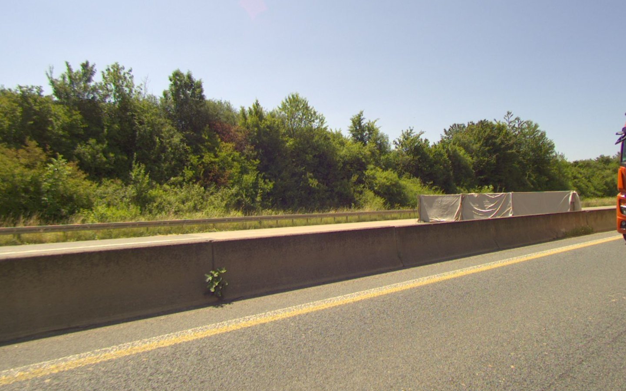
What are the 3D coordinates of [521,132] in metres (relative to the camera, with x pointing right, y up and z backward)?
(34.68, 10.08, -71.50)

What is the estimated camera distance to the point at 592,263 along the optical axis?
8.78m

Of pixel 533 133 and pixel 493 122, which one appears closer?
pixel 493 122

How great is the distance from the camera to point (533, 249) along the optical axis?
1078cm

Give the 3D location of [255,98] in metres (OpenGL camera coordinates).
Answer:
(-5.04, 8.16, -37.44)

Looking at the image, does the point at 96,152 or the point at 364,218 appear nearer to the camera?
the point at 96,152

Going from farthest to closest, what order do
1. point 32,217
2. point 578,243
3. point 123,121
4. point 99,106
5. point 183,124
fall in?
point 183,124 → point 123,121 → point 99,106 → point 32,217 → point 578,243

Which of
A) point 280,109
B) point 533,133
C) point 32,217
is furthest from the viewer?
point 533,133

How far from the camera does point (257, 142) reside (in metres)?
36.0

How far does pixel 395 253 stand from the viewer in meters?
8.44

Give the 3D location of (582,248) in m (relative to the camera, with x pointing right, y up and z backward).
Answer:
(6.77, -1.29, -10.83)

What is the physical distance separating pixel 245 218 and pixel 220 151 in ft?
27.5

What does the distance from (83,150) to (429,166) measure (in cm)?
3655

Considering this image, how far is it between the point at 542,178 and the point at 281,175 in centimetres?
5124

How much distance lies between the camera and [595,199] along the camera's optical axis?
224 ft

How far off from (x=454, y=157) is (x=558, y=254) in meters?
49.4

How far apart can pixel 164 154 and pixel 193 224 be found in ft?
28.9

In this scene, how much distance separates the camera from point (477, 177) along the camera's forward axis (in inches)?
2368

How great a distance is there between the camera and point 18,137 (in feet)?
86.9

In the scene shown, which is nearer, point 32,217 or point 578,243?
point 578,243

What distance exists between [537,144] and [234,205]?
187 ft

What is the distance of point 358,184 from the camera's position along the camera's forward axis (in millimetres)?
40654

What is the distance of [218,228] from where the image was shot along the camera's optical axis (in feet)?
84.8
